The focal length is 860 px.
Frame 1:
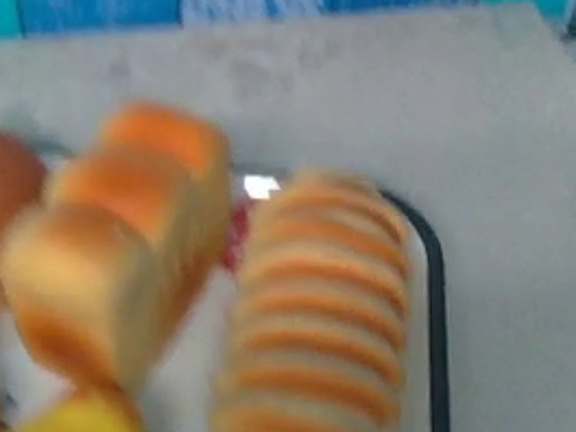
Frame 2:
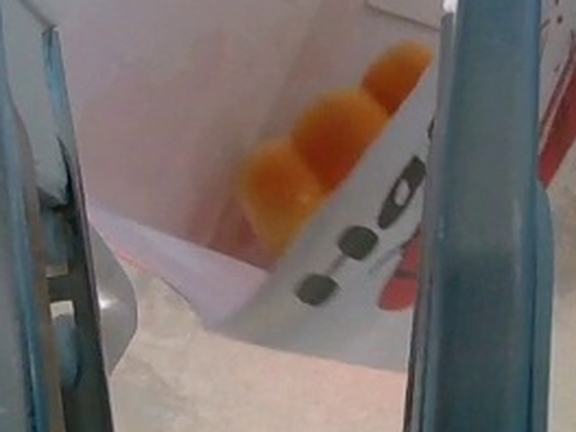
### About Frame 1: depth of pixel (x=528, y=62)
Pixel (x=528, y=62) sits about 19.4in away.

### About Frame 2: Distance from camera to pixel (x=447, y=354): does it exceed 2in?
Yes.

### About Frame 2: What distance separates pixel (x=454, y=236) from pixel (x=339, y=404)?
About 12.4in.

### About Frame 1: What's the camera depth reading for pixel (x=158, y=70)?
18.6in, roughly.

